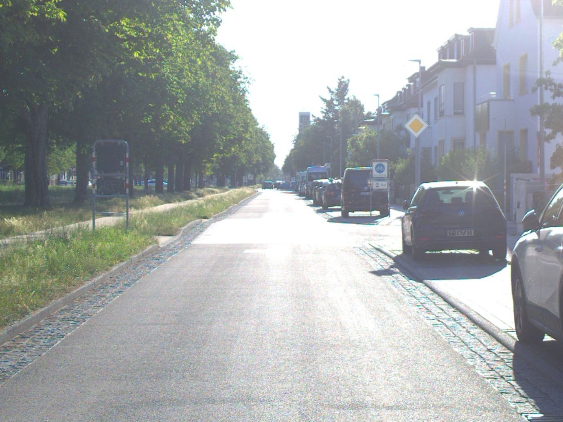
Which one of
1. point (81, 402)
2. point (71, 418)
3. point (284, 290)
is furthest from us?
point (284, 290)

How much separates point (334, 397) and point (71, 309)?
24.2 ft

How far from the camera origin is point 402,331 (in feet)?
47.7

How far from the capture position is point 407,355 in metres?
12.7

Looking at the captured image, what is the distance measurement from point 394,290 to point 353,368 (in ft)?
26.4

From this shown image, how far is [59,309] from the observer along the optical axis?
16.2 meters

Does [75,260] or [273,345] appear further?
[75,260]

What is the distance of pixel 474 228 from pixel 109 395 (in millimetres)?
15933

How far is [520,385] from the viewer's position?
10994 millimetres

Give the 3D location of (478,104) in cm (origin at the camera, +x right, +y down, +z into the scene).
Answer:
(1024, -550, 7228)

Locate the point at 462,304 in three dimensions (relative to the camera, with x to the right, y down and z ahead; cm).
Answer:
(231, 119, 1778)

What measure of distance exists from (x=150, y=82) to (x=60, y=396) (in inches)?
1865

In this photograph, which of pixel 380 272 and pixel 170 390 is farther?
pixel 380 272

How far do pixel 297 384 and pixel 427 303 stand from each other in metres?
7.45

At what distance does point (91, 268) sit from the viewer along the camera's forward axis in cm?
2071

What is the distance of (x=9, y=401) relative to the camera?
10036mm

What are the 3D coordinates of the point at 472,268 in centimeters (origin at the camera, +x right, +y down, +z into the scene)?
(326, 99, 2386)

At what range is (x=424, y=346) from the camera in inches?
526

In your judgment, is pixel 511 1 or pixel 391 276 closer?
pixel 391 276

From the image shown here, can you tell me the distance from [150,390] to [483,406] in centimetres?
245

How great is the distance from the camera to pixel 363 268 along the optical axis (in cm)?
2400

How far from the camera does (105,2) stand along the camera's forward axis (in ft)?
121

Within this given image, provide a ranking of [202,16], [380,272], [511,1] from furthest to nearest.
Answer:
[511,1] > [202,16] > [380,272]
